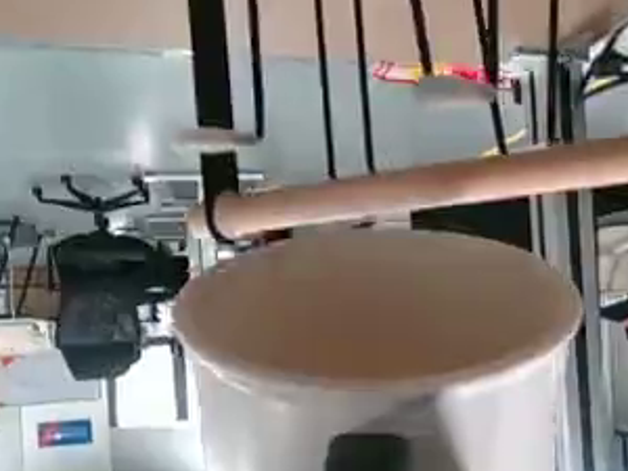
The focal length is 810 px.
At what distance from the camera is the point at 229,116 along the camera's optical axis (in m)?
0.310

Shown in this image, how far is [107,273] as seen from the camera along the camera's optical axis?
16.971 feet

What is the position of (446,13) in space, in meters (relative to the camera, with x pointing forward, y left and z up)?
(0.569, -0.093, 0.153)

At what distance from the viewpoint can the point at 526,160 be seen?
0.237m

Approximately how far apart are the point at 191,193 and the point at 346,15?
442.1 centimetres

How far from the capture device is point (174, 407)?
630.3 cm

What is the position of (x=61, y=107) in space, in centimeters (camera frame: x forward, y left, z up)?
(348.8, 100.1, 50.4)

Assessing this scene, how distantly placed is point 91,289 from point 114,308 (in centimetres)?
17.5

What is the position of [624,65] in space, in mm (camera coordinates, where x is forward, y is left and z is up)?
(591, -231, 127)

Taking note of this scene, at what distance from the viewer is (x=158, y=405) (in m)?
6.307

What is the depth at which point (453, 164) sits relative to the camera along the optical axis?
0.821 feet

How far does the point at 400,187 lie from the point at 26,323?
5.901 metres

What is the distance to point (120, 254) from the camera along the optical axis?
16.790ft

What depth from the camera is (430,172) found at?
0.829ft

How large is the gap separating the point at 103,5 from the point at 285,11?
11.4 cm

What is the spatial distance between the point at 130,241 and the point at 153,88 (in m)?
1.998

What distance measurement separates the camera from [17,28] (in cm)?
57.6

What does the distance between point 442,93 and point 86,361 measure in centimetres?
521.6
